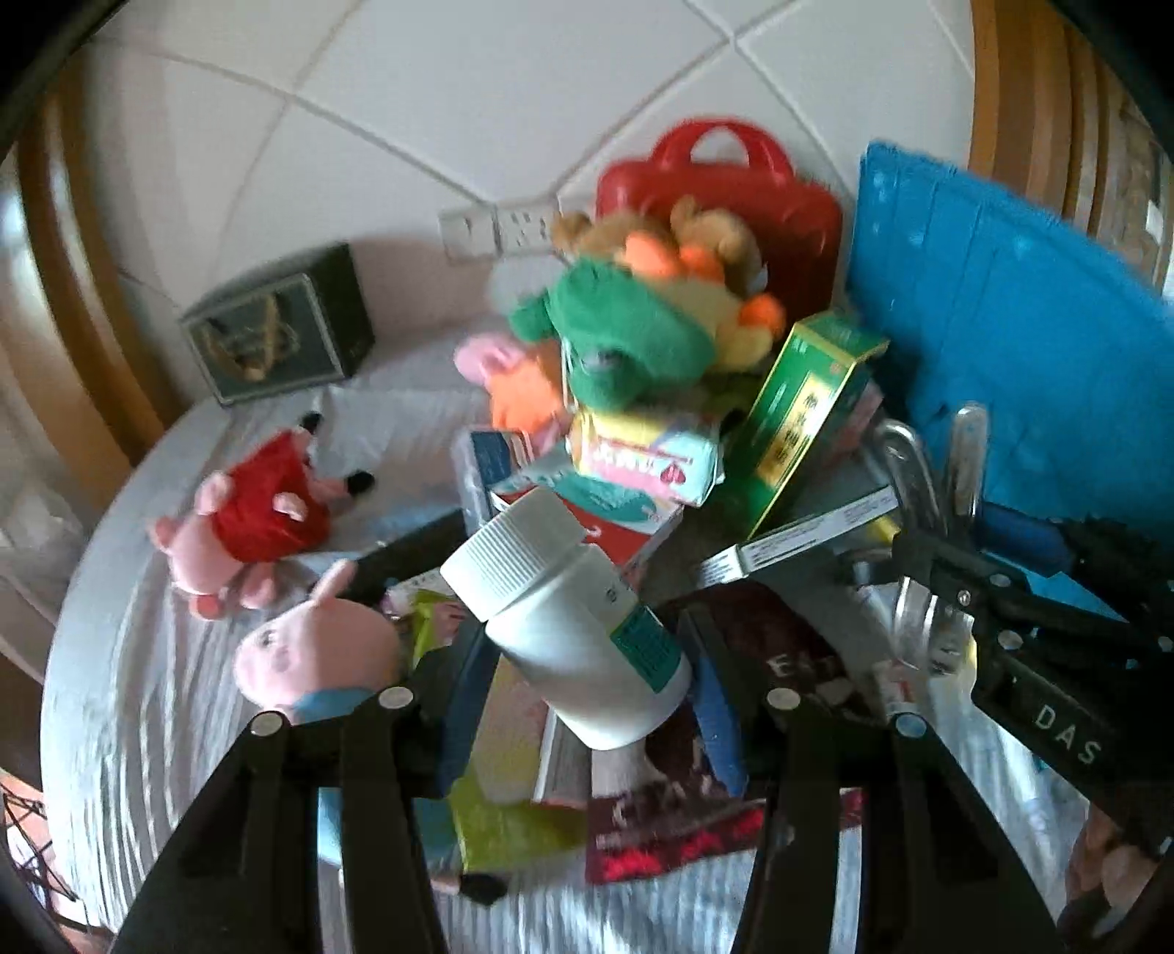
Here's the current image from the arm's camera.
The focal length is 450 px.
Input: Rotate this image 180 degrees: would the green plush toy seen at 633,346 then appear lower than the white pill bottle seen at 548,594?
[A] yes
[B] no
Output: [A]
Input: Would it be incorrect to say the white pill bottle seen at 548,594 sits farther from the lens than the green plush toy seen at 633,346?
[A] yes
[B] no
Output: [A]
